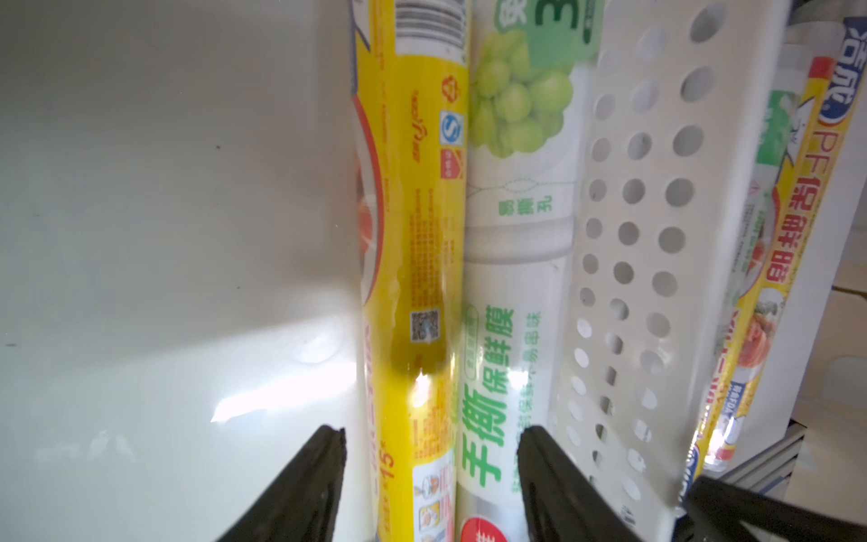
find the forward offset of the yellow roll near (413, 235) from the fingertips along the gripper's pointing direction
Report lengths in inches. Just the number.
1.2
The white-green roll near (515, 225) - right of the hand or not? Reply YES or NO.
YES
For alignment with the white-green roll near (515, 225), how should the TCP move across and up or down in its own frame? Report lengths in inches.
right: 1.2 / up: 2.0
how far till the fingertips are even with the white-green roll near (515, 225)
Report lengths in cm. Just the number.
4.4
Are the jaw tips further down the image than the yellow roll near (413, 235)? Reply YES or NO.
YES
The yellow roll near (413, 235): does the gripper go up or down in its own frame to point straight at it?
up
